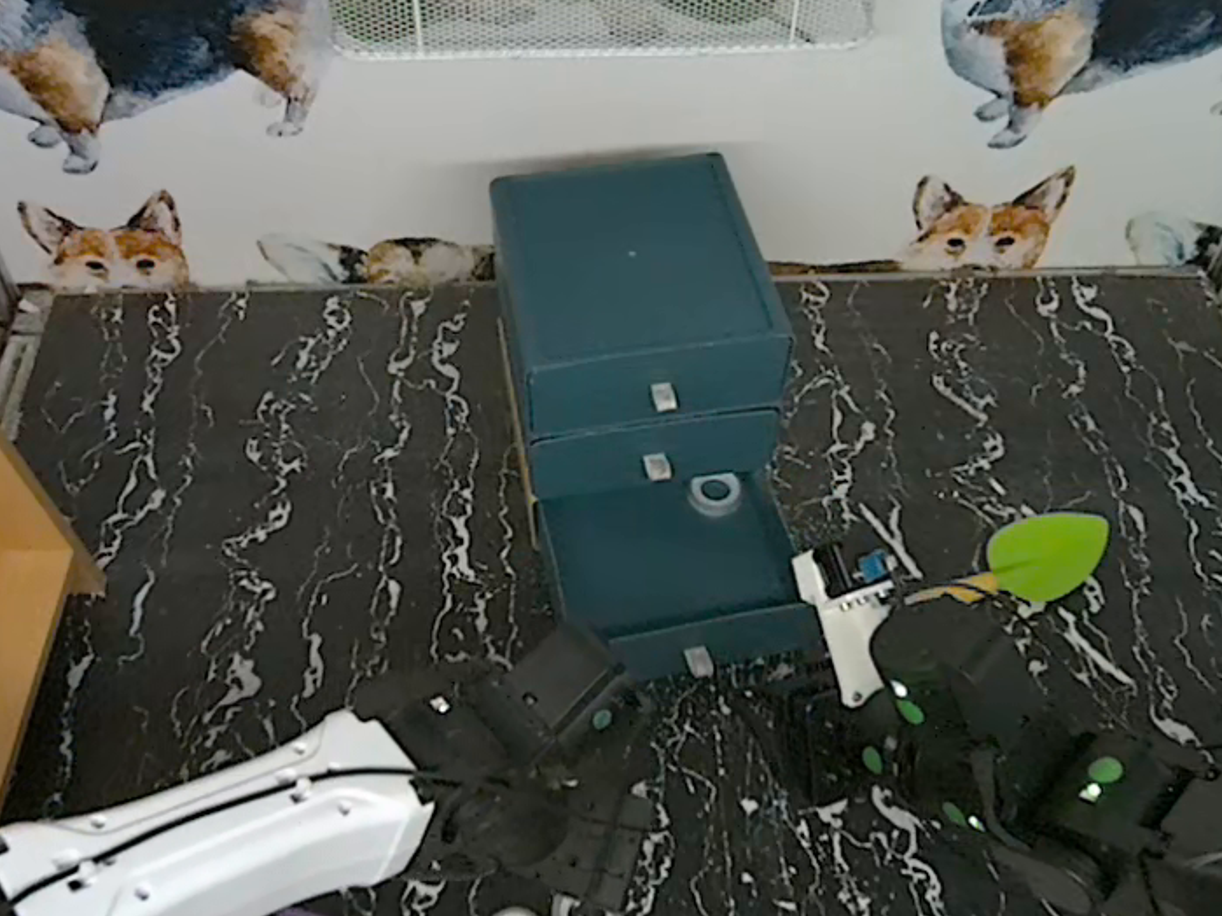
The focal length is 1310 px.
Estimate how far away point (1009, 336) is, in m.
1.21
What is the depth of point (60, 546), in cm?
95.6
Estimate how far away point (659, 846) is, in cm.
89.7
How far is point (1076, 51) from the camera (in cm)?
110.4
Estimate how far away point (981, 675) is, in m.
0.62
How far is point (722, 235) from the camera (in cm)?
97.5
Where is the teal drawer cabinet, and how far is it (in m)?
(645, 334), 0.893 m
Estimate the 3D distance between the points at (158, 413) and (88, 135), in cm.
24.9
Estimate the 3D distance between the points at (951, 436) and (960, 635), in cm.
51.8
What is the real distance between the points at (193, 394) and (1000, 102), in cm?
75.8
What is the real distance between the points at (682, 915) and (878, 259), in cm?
66.6
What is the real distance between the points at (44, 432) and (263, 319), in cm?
22.1
